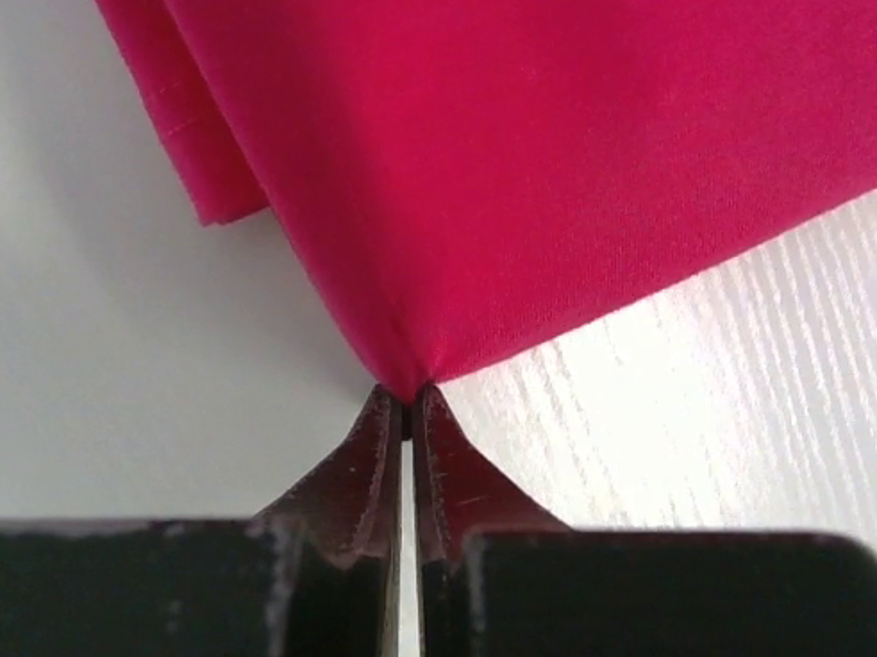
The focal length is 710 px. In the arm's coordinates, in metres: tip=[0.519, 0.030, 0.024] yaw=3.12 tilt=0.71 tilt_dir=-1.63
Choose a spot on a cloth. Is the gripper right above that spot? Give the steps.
Cloth: at (509, 111)
Spot straight below the gripper: (401, 373)
Offset right in the image: about 0.023 m
Offset up in the image: about 0.058 m
Image right, in the arm's axes = (cos(yaw), sin(yaw)) = (cos(3.12), sin(3.12)) = (-1.000, 0.022)
Image up, in the arm's axes = (-sin(yaw), cos(yaw)) = (-0.022, -1.000)
Move = offset right * image right + offset up * image up = 0.023 * (-1.000, 0.022) + 0.058 * (-0.022, -1.000) = (-0.024, -0.057) m
New position = tip + move = (0.519, 0.030) + (-0.024, -0.057) = (0.495, -0.027) m
Distance to move = sqrt((-0.024)^2 + (-0.057)^2) = 0.062 m
Lined up (within 0.02 m)? 0.062 >= 0.02, so no
